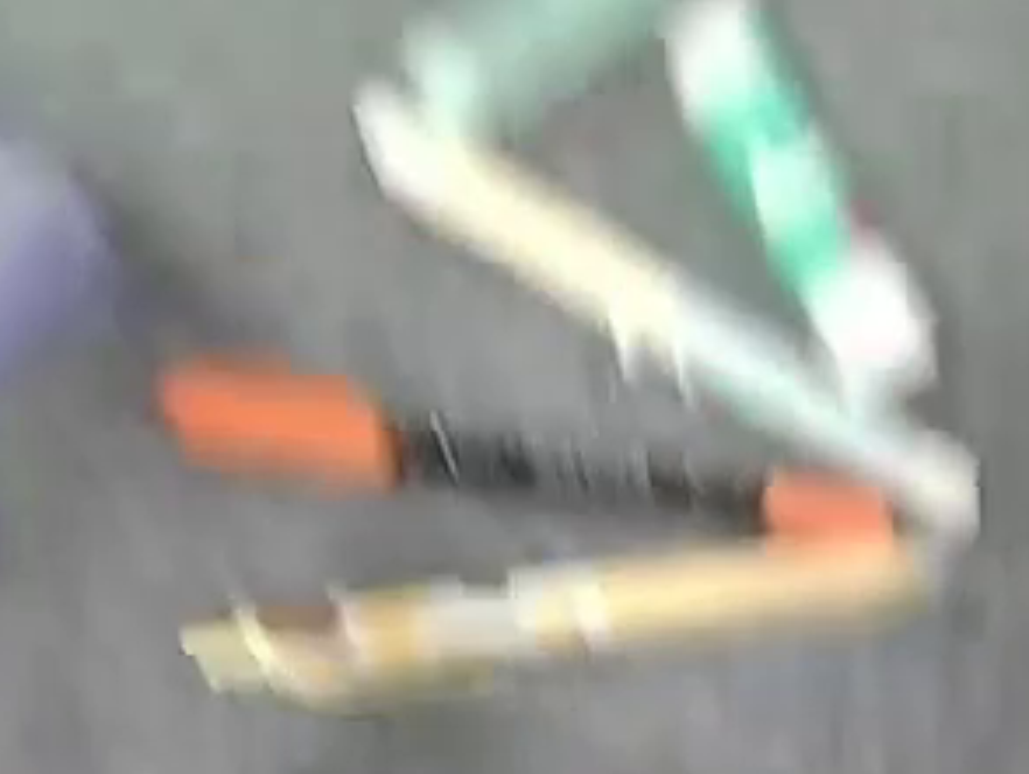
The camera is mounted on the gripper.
Query: how long the green-and-white glue stick near <743, 99> in real life
Tell me briefly.
Result: Around 10.2 centimeters, longest side.
Query: what depth is the green-and-white glue stick near <743, 99> at
Tell me briefly.
Result: Roughly 33.8 centimeters.
